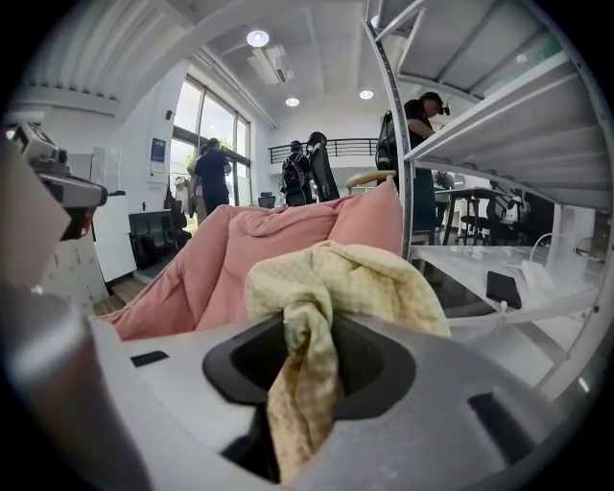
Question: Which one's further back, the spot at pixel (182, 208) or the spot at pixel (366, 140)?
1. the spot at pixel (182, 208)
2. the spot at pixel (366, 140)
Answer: 2

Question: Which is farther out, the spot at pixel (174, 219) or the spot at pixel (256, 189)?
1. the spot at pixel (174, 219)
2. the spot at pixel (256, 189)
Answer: 2

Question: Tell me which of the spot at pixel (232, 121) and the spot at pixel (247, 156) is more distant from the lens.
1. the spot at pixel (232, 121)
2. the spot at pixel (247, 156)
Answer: 2

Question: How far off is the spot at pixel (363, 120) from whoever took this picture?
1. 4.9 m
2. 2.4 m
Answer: 1

